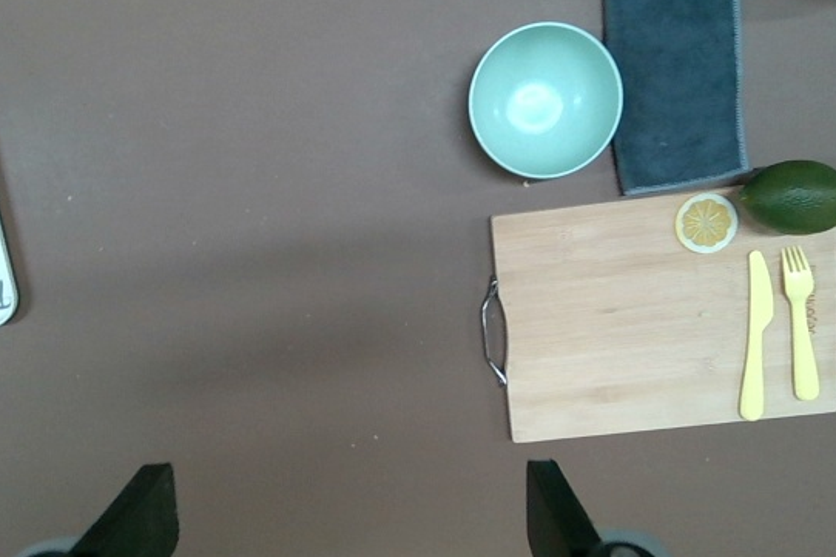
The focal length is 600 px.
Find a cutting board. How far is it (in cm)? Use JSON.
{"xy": [653, 323], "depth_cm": 59.0}
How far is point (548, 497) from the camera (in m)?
0.13
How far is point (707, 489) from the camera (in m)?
0.62
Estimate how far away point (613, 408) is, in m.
0.61
